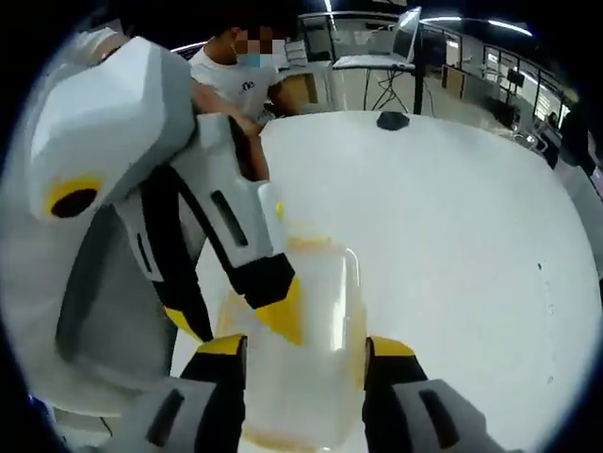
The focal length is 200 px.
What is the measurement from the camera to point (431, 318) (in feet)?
0.58

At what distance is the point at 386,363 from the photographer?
6.9cm

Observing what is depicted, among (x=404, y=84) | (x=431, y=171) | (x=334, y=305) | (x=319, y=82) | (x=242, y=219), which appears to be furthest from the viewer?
(x=404, y=84)

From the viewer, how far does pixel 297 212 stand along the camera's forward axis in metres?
0.30

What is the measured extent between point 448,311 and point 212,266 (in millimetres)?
323

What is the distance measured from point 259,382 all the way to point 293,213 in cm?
23.4

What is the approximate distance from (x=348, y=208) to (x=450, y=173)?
9.25 inches

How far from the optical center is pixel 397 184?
0.963 feet

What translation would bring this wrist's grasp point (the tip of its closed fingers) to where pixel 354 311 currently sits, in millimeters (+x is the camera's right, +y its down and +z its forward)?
(46, 23, 76)

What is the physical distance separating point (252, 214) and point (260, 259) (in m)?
0.02

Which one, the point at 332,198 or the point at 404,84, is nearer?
the point at 332,198

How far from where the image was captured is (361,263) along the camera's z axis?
0.23 meters

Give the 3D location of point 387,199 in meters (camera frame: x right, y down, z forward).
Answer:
(0.130, -0.062, 0.280)

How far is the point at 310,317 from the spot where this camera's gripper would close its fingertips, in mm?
87

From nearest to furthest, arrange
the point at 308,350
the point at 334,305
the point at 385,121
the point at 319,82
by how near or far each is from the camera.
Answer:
the point at 308,350 < the point at 334,305 < the point at 385,121 < the point at 319,82

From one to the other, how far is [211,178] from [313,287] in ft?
0.60

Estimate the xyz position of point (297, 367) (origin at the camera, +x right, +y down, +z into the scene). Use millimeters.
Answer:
(-6, 135, 180)

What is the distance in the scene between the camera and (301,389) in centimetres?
16.6

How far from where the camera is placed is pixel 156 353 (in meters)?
0.20

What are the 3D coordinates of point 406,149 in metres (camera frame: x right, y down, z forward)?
(0.217, -0.190, 0.344)

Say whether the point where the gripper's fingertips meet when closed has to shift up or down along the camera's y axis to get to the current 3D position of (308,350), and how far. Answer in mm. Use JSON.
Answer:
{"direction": "down", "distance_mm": 62}

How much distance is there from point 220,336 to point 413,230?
289 mm

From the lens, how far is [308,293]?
22.6cm

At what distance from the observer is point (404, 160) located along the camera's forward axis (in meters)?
0.33

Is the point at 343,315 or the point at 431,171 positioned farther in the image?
the point at 431,171

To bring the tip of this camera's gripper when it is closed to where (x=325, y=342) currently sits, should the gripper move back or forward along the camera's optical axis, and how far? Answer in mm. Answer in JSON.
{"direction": "forward", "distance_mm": 64}

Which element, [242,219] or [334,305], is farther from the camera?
[334,305]
